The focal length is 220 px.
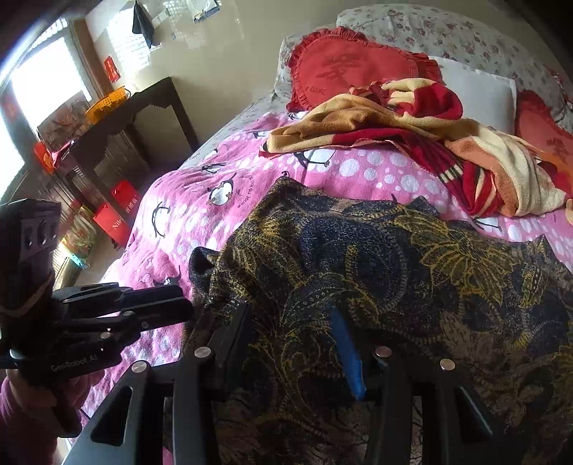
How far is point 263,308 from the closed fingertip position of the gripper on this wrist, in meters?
0.030

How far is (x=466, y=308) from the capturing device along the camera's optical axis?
0.354 ft

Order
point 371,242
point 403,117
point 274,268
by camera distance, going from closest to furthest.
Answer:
point 371,242 → point 274,268 → point 403,117

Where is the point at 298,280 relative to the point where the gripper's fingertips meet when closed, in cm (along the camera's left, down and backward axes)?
(-0.6, -1.8, -2.6)

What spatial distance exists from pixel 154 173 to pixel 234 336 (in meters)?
2.331

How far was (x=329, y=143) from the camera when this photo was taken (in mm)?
212

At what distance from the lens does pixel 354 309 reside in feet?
0.437

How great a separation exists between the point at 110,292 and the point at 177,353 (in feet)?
0.288

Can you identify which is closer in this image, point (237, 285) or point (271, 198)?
point (237, 285)

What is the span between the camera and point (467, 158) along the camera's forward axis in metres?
0.160

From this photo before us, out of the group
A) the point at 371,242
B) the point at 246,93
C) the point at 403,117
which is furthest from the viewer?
the point at 246,93

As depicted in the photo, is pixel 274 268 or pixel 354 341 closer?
pixel 354 341

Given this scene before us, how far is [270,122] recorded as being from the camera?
452mm

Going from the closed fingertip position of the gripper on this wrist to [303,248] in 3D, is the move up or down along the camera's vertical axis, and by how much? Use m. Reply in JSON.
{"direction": "up", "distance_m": 0.040}

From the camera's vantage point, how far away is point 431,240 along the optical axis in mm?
127

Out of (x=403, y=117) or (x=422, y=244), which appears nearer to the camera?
(x=422, y=244)

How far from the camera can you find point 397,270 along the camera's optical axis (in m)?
0.131

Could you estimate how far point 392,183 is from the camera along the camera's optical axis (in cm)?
18.3

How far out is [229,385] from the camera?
6.3 cm

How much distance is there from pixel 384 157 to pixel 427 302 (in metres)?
0.152

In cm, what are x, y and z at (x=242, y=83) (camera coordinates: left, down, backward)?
(26.5, -98.7, -97.5)

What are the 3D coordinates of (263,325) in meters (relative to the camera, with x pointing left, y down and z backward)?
(0.018, 0.051, -0.150)

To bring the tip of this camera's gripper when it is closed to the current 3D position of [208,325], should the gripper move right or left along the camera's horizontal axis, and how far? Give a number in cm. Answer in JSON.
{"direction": "left", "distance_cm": 5.8}

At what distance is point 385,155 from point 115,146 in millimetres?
2328

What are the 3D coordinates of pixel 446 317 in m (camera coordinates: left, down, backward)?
(-0.100, 0.041, -0.111)

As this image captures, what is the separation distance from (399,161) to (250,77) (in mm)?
1199

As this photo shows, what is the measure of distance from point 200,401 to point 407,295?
12.8cm
